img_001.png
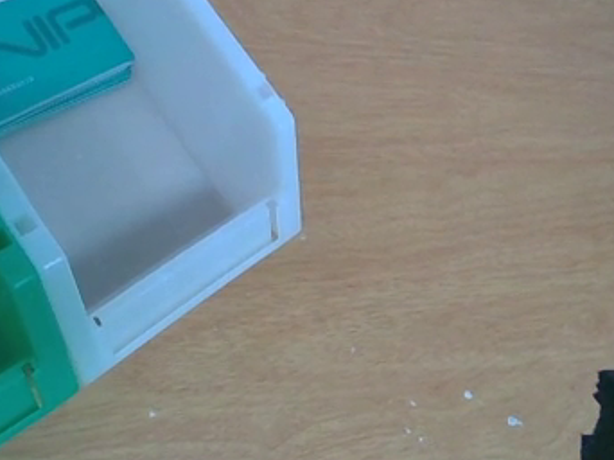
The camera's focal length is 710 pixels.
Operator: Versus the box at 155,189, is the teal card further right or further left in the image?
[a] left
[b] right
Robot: [a] left
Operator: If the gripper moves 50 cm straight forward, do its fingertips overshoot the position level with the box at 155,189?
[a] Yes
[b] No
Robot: [a] Yes
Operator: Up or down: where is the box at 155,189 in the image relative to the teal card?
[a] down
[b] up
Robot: [a] down
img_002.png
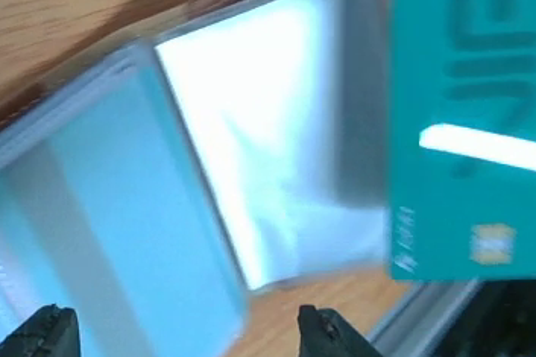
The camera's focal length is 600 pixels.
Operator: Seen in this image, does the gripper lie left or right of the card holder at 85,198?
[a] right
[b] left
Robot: [a] right
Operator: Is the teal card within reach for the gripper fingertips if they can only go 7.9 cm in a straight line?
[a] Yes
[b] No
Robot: [b] No
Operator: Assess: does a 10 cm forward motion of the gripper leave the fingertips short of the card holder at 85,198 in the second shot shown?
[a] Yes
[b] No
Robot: [b] No
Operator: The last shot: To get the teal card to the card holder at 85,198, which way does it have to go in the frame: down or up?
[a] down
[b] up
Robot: [a] down
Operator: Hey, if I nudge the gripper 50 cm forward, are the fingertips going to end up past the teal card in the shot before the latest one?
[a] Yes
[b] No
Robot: [a] Yes
